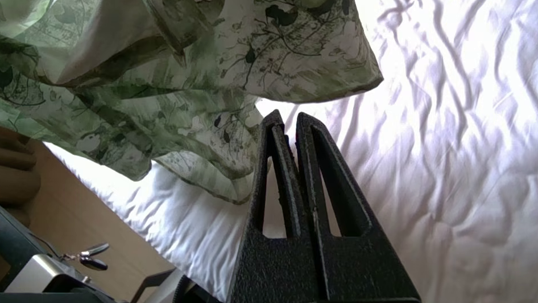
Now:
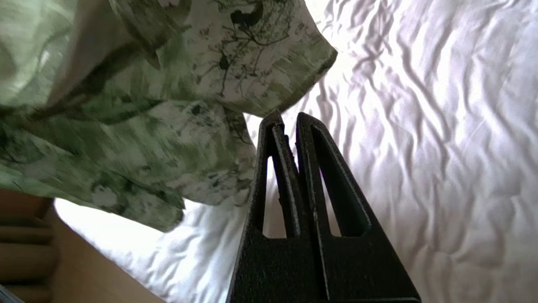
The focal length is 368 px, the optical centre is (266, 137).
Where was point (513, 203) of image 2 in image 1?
[528, 181]
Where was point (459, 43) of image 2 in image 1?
[500, 4]
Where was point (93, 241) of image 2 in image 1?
[74, 171]
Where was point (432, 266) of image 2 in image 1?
[431, 236]
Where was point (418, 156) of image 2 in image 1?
[434, 120]
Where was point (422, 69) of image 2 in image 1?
[453, 29]
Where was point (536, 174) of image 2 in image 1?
out of view
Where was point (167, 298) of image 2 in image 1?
[146, 235]
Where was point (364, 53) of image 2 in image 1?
[392, 3]
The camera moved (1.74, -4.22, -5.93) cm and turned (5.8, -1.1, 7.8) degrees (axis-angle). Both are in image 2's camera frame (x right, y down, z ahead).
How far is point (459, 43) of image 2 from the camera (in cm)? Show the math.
Match in image 1: (500, 4)
Lens distortion: small
Corrected for the turn = (500, 4) rotated by (-5.8, 1.1, -7.8) degrees = (484, 14)
Shift in y = 14 − 43 = -29 px
Pixels from centre = 14 − 137 = -123 px
Depth = (focal length × move down − pixels from centre × move ahead) ÷ shift = (368 × (-4.22) − (-123) × (-5.93)) ÷ (-29) = (-1552.96 − 729.39) ÷ (-29) = -2282.35 ÷ (-29) = 78.7 cm
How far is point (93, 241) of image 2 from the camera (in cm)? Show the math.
Match in image 1: (74, 171)
Lens distortion: small
Corrected for the turn = (74, 171) rotated by (-5.8, 1.1, -7.8) degrees = (88, 234)
Shift in y = 234 − 241 = -7 px, too small to triangulate
Estimated depth ≈ 90.1 cm
